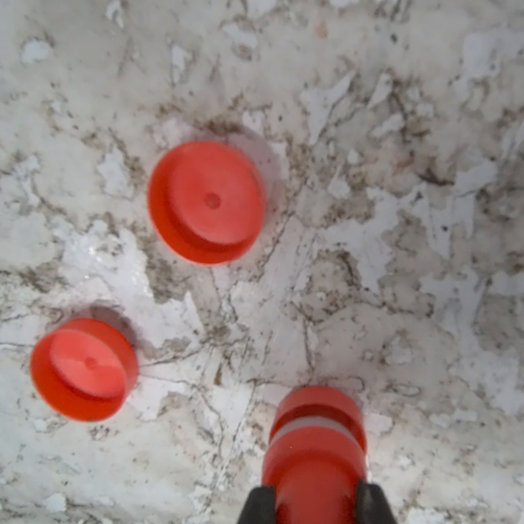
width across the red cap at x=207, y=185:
27 mm.
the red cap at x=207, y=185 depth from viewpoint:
99 mm.
